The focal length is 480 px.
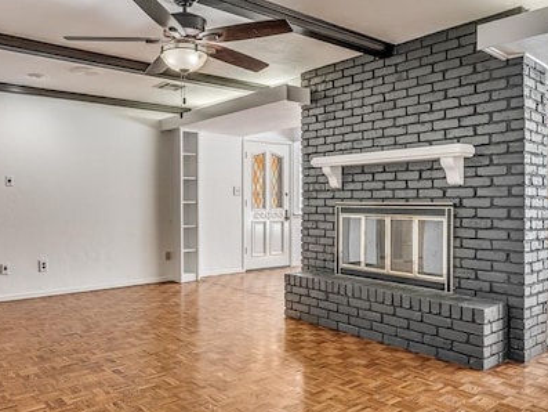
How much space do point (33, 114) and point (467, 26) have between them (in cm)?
478

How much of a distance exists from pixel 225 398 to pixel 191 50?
2.12 metres

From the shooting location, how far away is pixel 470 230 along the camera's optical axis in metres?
3.82

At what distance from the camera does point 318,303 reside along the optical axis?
4458 millimetres

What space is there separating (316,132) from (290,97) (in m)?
0.45

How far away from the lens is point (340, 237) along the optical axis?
4714 mm

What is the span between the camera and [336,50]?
4328 mm

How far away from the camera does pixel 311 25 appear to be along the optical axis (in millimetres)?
3603

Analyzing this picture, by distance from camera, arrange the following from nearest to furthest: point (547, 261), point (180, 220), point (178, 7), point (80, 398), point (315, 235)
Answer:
point (80, 398) → point (178, 7) → point (547, 261) → point (315, 235) → point (180, 220)

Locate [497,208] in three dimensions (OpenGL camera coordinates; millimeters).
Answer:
(1636, -13, -3662)

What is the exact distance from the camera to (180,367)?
3.29m

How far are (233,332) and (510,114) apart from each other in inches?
109

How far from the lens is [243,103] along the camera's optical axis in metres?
5.28

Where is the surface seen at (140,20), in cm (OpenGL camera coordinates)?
(-100, 139, -347)

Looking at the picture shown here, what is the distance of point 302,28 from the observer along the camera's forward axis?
141 inches

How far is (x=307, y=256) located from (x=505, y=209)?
1992mm

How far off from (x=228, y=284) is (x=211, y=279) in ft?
1.31

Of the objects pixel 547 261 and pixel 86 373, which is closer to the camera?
pixel 86 373

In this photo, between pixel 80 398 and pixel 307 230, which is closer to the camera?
pixel 80 398

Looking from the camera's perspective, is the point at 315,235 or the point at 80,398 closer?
the point at 80,398

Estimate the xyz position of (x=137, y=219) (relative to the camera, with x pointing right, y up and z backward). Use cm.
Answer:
(-193, -18, -656)

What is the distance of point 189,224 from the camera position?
6.77 metres

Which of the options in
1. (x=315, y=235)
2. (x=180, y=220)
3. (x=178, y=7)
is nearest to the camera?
(x=178, y=7)
